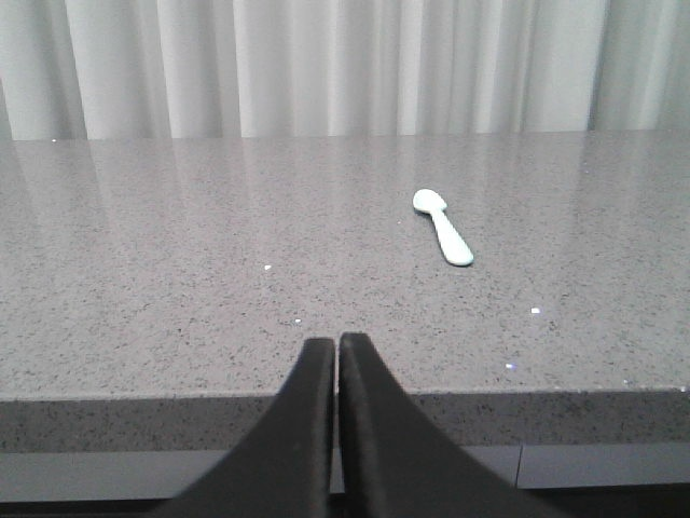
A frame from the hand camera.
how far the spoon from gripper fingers 431mm.
